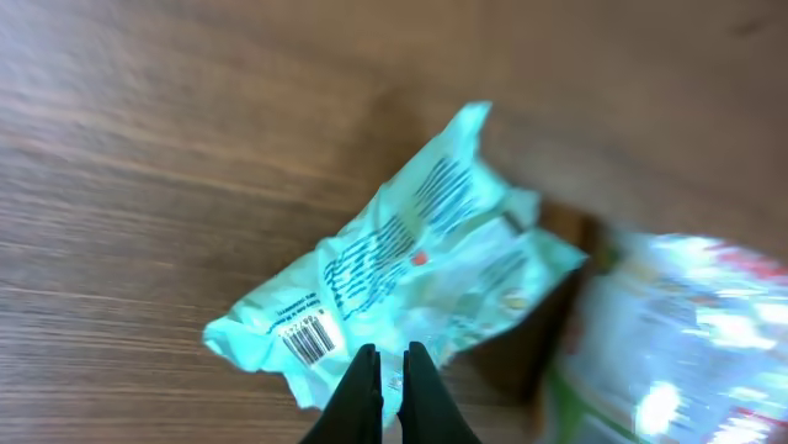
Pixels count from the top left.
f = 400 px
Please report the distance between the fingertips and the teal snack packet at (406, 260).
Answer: About 4.5 cm.
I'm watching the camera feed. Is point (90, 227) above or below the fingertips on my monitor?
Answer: Above.
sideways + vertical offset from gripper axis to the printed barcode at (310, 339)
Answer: Left by 2.9 cm, down by 2.5 cm.
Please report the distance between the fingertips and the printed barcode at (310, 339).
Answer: About 5.3 cm.
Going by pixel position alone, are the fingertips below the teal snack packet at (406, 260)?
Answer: Yes.
